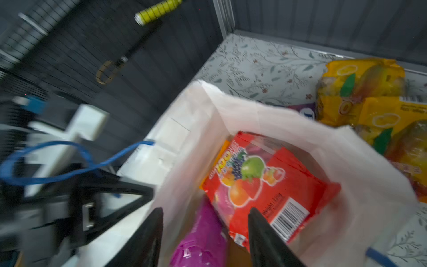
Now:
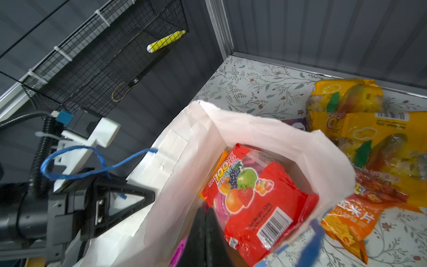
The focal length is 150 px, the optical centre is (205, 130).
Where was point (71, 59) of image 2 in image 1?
[45, 32]
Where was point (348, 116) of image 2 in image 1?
[367, 101]
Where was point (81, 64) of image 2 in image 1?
[59, 38]
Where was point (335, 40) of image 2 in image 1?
[353, 13]
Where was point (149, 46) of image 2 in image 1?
[137, 15]
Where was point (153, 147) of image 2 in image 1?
[149, 139]
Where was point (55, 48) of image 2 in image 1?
[22, 17]
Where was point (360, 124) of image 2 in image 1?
[381, 109]
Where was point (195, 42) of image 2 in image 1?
[192, 16]
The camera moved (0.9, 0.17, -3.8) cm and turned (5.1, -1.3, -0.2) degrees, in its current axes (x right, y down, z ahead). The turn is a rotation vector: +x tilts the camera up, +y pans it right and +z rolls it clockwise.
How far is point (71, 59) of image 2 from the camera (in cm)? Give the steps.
In image 1: (45, 32)
Lens distortion: small, but non-square pixels can throw off triangulation
Depth ≈ 36.7 cm
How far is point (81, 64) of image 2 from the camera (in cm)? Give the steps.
In image 1: (59, 38)
Lens distortion: small, but non-square pixels can throw off triangulation
Depth ≈ 39.1 cm
